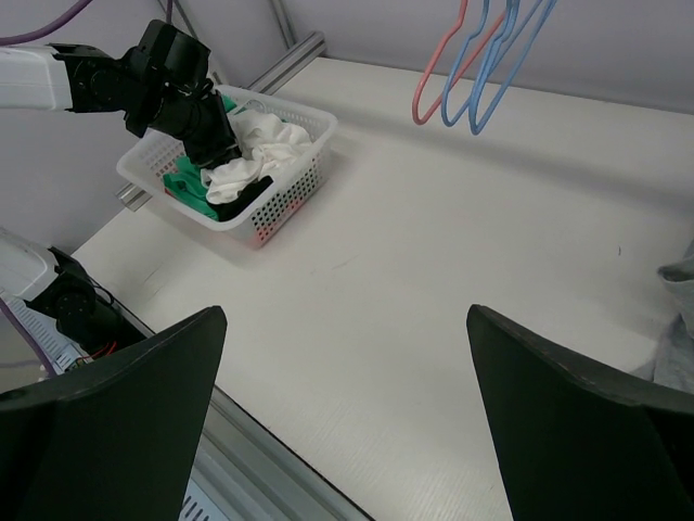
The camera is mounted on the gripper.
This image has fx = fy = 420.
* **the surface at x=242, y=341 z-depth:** 58.0cm
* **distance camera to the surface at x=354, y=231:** 65.0cm
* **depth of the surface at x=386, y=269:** 59.3cm
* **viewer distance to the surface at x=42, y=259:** 50.7cm
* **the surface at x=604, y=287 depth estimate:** 50.0cm
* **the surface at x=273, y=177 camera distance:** 61.7cm
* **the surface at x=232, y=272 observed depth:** 66.2cm
